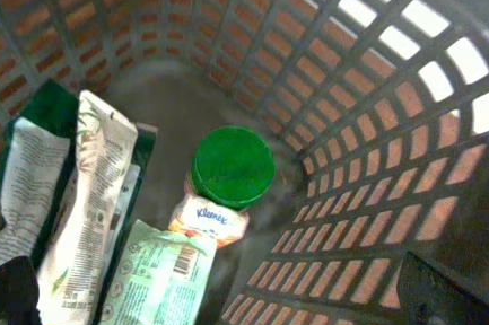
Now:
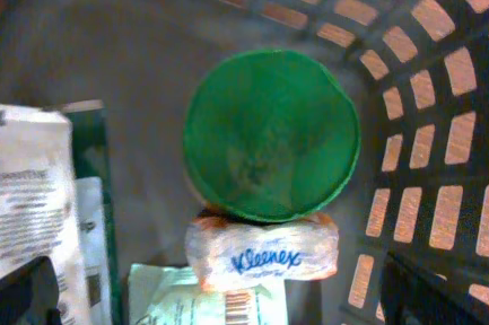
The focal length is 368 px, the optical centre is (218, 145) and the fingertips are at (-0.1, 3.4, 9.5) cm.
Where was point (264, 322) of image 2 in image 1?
[198, 266]
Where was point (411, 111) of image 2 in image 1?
[317, 193]
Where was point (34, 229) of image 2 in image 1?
[107, 172]
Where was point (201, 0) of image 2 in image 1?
[232, 100]
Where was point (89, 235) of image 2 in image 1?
[123, 193]
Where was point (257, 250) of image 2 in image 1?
[209, 210]
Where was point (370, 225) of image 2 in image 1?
[275, 247]
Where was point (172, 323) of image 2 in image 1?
[149, 251]
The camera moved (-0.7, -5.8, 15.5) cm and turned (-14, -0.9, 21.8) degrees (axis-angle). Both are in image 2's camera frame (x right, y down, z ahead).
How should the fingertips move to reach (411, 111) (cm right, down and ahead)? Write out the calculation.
Same point in image 1: (317, 193)
Lens distortion: small
With the camera's turn undone = (317, 193) rotated by (14, 0.9, -21.8) degrees = (318, 63)
Parallax in x = 318 − 411 = -93 px
Pixels from centre = 318 − 218 = 100 px
Depth = (focal length × move right − pixels from centre × move ahead) / parallax = (368 × (-0.7) − 100 × 15.5) / (-93) = (-257.6 − 1550) / (-93) = -1807.6 / (-93) = 19.4 cm
Right of the camera = (x − centre x) × depth / focal length = (411 − 218) × 19.4 / 368 = 10.2 cm
Down from the camera = (y − centre y) × depth / focal length = (111 − 145) × 19.4 / 368 = -1.8 cm
Offset = (right, down, depth) − fingertips = (10.2, -1.8, 19.4) − (-0.1, 3.4, 9.5) = (10.3, -5.2, 9.9) cm
Between the fingers? no
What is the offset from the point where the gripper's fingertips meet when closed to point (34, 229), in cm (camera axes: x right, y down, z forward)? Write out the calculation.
Same point in image 1: (107, 172)
Lens distortion: small
With the camera's turn undone = (107, 172) rotated by (14, 0.9, -21.8) degrees = (114, 122)
Parallax in y = 122 − 229 = -107 px
Pixels from centre = 122 − 145 = -23 px
Depth = (focal length × move down − pixels from centre × move ahead) / parallax = (368 × (-5.8) − (-23) × 15.5) / (-107) = (-2134.4 − (-356.5)) / (-107) = -1777.9 / (-107) = 16.6 cm
Right of the camera = (x − centre x) × depth / focal length = (34 − 218) × 16.6 / 368 = -8.3 cm
Down from the camera = (y − centre y) × depth / focal length = (229 − 145) × 16.6 / 368 = 3.8 cm
Offset = (right, down, depth) − fingertips = (-8.3, 3.8, 16.6) − (-0.1, 3.4, 9.5) = (-8.2, 0.4, 7.1) cm
Between the fingers? no
